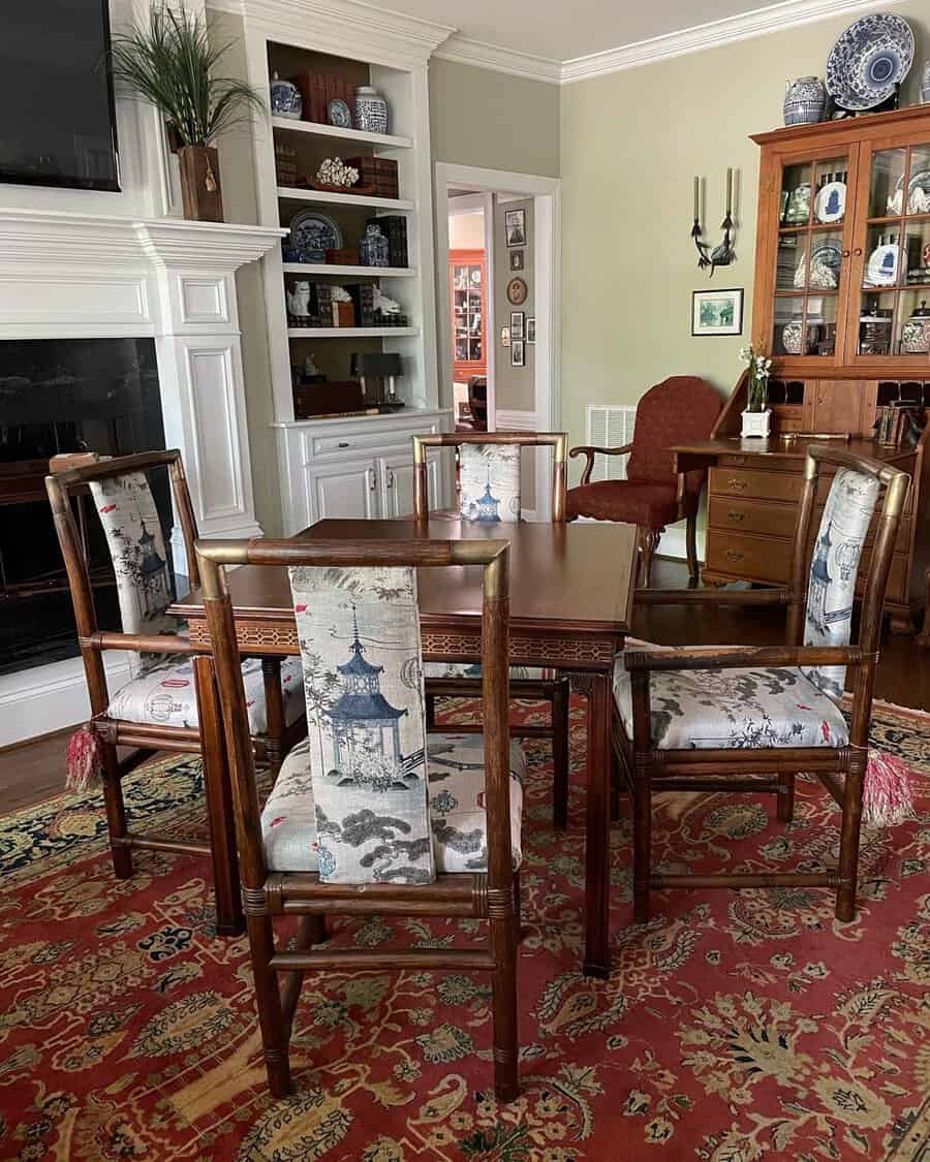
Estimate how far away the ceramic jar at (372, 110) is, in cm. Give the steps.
Opposite edges: (372, 86), (372, 133)
Actual size ≈ 22.4 cm
Apparent size = 133 - 86 = 47 px
Focal length ≈ 930 px
Distance from the camera = focal length × actual size / apparent size = 930 × 22.4 / 47 = 443.2 cm
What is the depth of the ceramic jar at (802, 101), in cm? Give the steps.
Opposite edges: (804, 77), (804, 125)
Actual size ≈ 21.3 cm
Apparent size = 125 - 77 = 48 px
Distance from the camera = focal length × actual size / apparent size = 930 × 21.3 / 48 = 412.7 cm
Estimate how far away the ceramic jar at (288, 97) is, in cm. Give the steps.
Opposite edges: (277, 74), (277, 116)
Actual size ≈ 18.9 cm
Apparent size = 116 - 74 = 42 px
Distance from the camera = focal length × actual size / apparent size = 930 × 18.9 / 42 = 418.5 cm
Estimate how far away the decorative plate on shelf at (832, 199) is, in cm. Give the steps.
Opposite edges: (833, 179), (833, 223)
Actual size ≈ 19.0 cm
Apparent size = 223 - 179 = 44 px
Distance from the camera = focal length × actual size / apparent size = 930 × 19.0 / 44 = 401.6 cm
